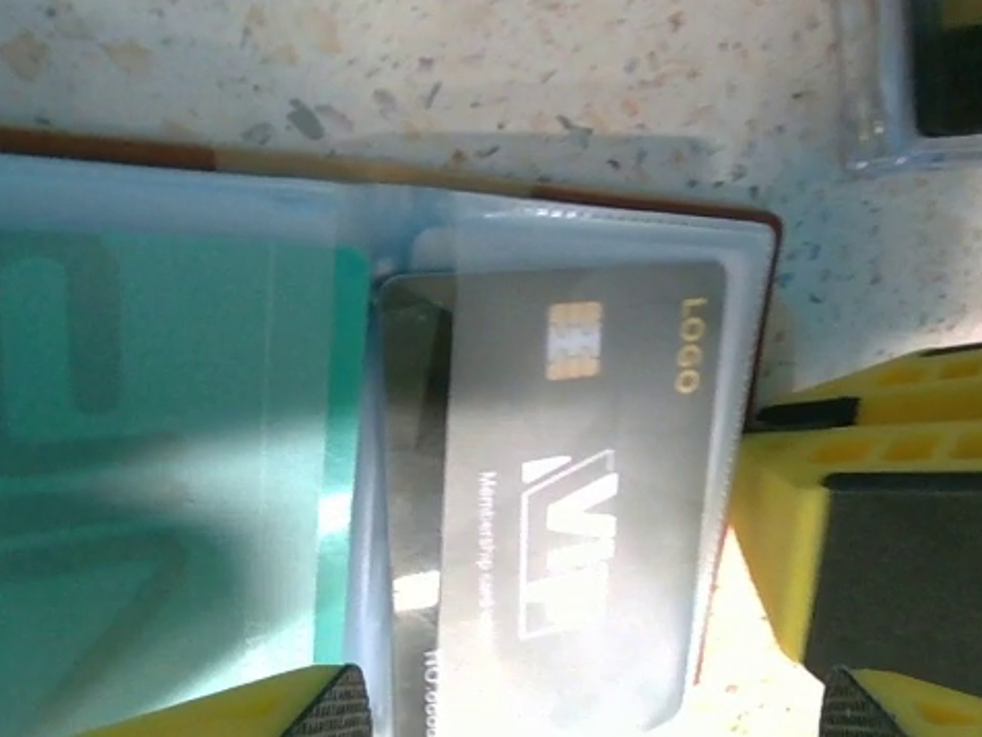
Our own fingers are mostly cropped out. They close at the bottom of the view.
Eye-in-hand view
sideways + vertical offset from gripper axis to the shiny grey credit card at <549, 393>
Left by 0.7 cm / up by 2.4 cm

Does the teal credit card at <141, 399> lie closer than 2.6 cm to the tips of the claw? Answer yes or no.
No

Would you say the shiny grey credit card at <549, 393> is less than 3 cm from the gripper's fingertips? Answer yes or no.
No

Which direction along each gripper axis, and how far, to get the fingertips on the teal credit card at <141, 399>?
Left by 4.9 cm / up by 3.6 cm / forward by 0.8 cm

